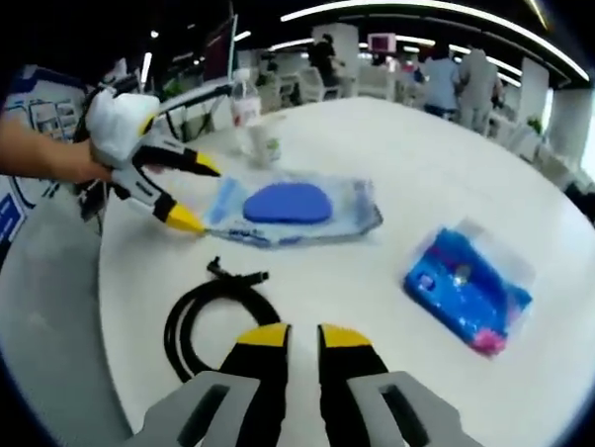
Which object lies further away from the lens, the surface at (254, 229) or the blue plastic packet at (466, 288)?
It's the surface at (254, 229).
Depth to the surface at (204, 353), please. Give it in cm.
It's 13.8 centimetres away.
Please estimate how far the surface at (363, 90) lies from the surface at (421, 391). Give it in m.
Looks like 2.854 metres.
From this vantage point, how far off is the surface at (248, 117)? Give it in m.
0.352 metres from the camera.
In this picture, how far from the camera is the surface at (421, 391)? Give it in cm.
The depth is 4.1 centimetres.
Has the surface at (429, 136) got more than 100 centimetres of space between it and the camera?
no
